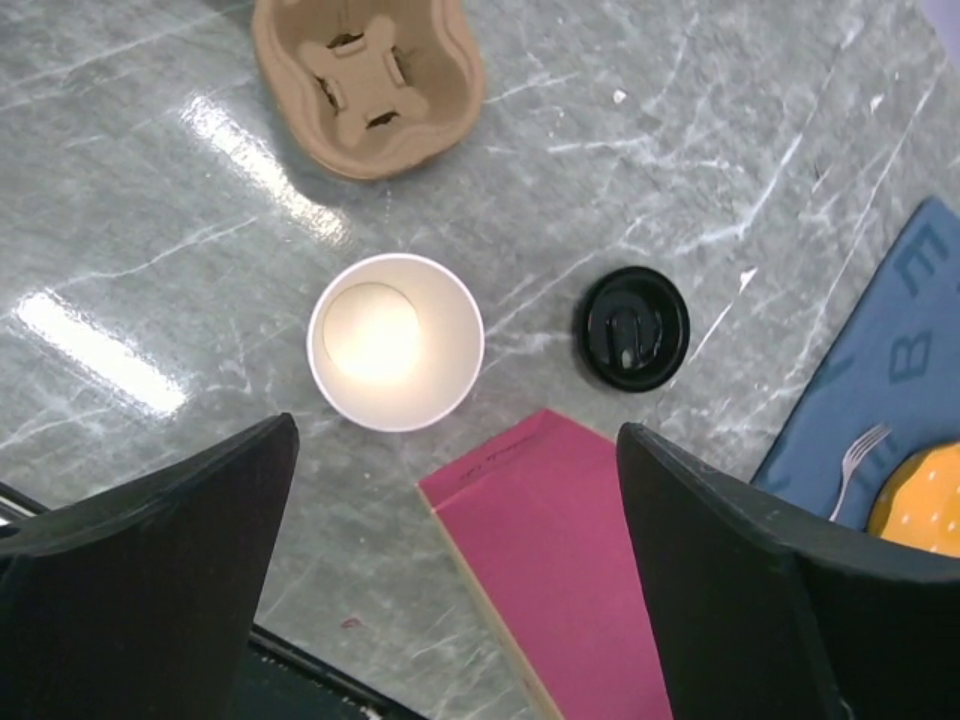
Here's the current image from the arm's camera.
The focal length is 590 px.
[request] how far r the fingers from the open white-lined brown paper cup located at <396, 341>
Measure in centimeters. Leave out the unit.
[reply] 23.7
